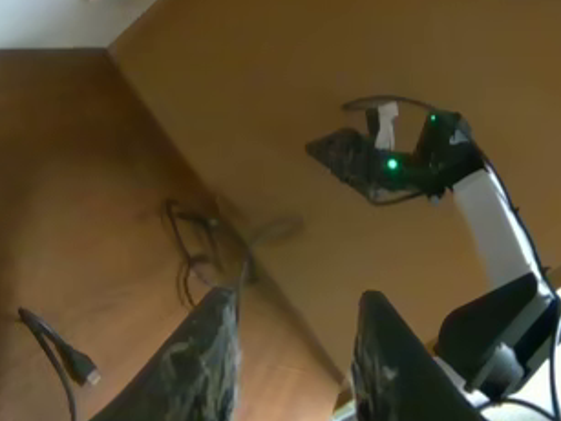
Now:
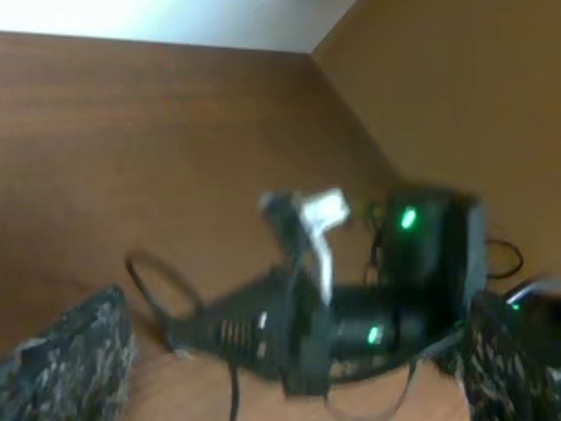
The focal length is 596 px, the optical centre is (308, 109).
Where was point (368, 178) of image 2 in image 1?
[163, 176]
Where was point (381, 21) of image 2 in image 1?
[178, 24]
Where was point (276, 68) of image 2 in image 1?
[74, 68]
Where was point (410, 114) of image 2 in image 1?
[203, 114]
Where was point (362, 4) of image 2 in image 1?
[161, 6]
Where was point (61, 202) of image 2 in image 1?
out of view
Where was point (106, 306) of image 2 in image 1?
on the gripper
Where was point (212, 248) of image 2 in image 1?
[23, 270]
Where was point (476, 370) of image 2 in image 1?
on the gripper
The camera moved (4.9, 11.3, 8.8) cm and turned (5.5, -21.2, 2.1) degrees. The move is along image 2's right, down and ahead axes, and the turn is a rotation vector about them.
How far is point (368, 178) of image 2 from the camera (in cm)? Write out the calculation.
In image 1: (163, 176)
Lens distortion: small
Without the rotation = (163, 176) rotated by (-5.5, 21.2, -2.1) degrees = (390, 235)
Disparity in y = 235 − 178 = 57 px
Pixels from centre = 235 − 109 = 126 px
Depth = (focal length × move down − pixels from centre × move ahead) ÷ disparity = (596 × 11.3 − 126 × 8.8) ÷ 57 = (6734.8 − 1108.8) ÷ 57 = 5626 ÷ 57 = 98.7 cm
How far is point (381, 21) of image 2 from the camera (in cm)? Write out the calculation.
In image 1: (178, 24)
Lens distortion: small
Without the rotation = (178, 24) rotated by (-5.5, 21.2, -2.1) degrees = (400, 84)
Disparity in y = 84 − 21 = 63 px
Pixels from centre = 84 − 109 = -25 px
Depth = (focal length × move down − pixels from centre × move ahead) ÷ disparity = (596 × 11.3 − (-25) × 8.8) ÷ 63 = (6734.8 − (-220)) ÷ 63 = 6954.8 ÷ 63 = 110.4 cm
